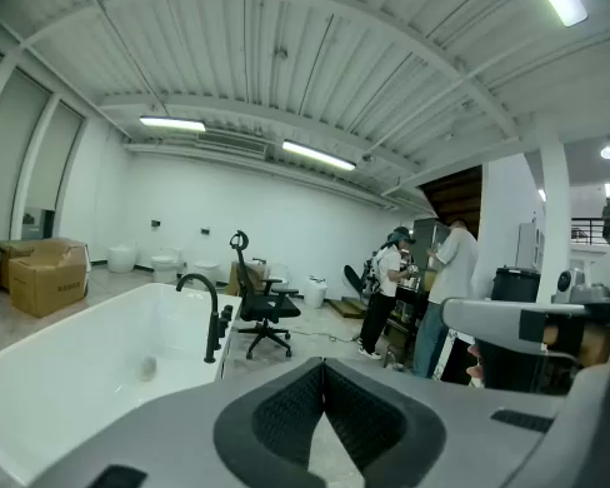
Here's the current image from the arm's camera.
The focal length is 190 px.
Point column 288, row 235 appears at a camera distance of 4.08 m.
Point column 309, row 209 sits 4.18 m from the camera.
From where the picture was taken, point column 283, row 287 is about 3.56 m away.
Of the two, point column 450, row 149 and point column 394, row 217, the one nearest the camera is point column 450, row 149.
